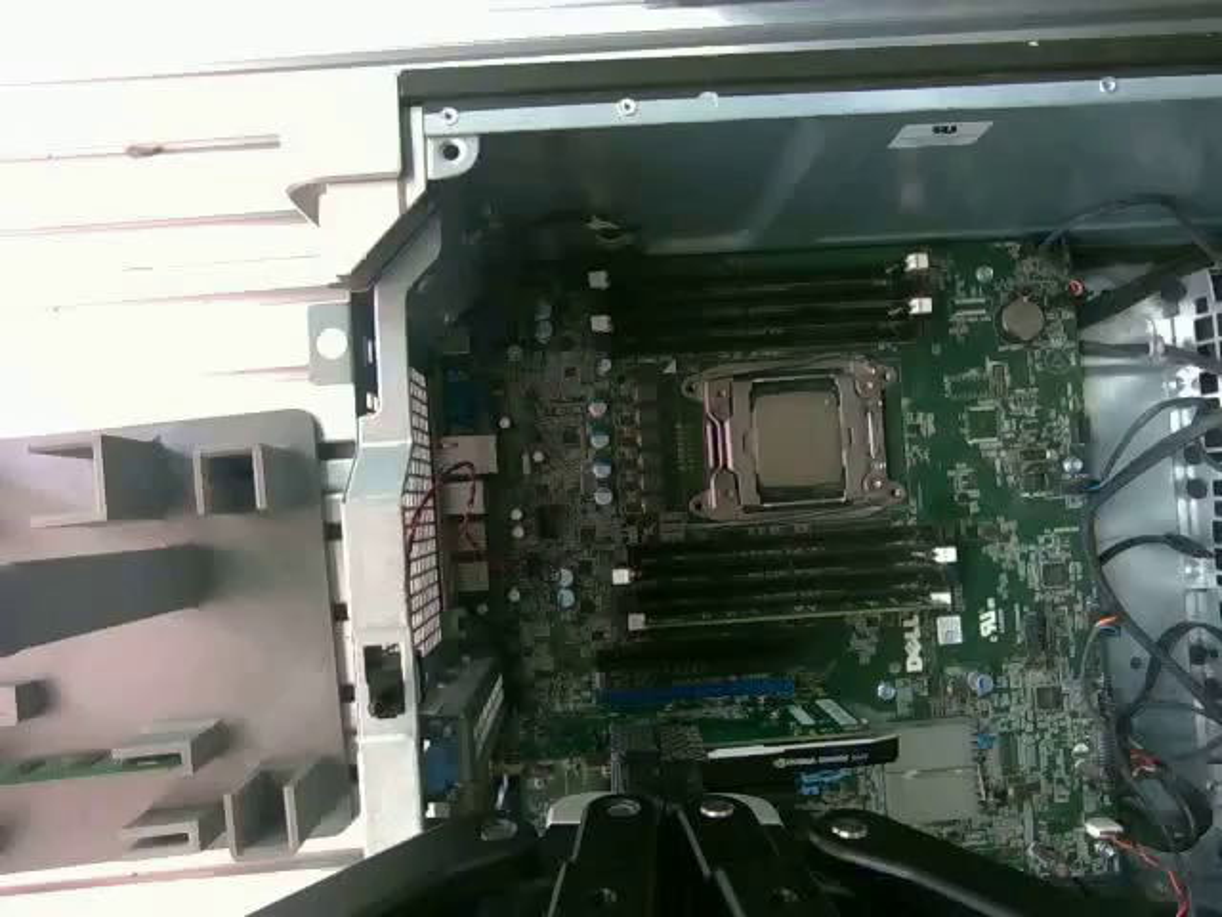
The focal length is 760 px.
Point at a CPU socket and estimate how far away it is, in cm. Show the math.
Position in the image: (795, 447)
Opposite edges: (708, 443), (883, 435)
Size in pixels = sqrt((883 - 708)^2 + (443 - 435)^2) = 175 px
Physical size: about 8.3 cm
Depth = focal length * physical size / size in pixels = 760 * 8.3 / 175 = 36.0 cm
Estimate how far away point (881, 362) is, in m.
0.36
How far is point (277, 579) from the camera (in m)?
0.36
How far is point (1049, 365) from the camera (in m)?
0.36
